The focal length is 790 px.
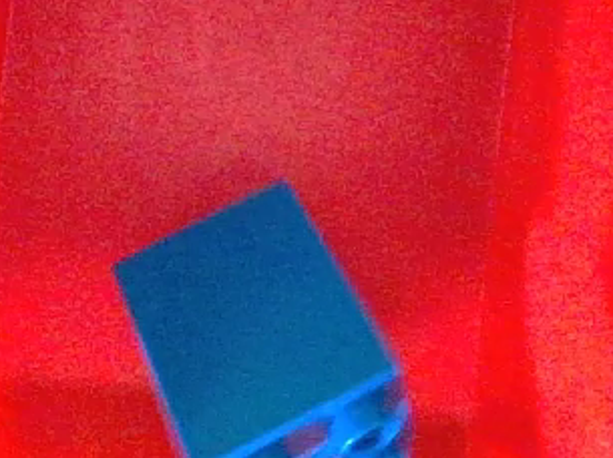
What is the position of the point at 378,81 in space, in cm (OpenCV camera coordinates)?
(1.4, -2.9, 15.4)

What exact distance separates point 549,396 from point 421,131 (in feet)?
0.181

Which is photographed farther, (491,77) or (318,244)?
(491,77)

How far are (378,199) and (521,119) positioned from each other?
0.099ft

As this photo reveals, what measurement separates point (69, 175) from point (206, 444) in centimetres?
6.2

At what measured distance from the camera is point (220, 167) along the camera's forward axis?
0.150m

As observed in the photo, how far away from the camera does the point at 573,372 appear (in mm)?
123

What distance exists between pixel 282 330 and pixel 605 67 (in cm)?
6.3

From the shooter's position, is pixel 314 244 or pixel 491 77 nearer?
pixel 314 244

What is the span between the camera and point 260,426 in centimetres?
11.3

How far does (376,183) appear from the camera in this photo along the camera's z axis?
0.507 feet

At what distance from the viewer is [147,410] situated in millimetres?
150

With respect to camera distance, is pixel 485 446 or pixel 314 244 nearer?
pixel 314 244

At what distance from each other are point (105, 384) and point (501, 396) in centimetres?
7.4

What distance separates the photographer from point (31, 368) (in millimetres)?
147

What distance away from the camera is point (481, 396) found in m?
0.155

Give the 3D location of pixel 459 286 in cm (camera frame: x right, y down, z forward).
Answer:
(2.9, 1.1, 15.7)

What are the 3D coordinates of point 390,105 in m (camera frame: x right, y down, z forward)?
(0.016, -0.024, 0.155)

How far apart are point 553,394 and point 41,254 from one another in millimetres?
94

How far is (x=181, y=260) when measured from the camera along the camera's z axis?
0.129 m

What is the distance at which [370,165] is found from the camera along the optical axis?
15.4 centimetres
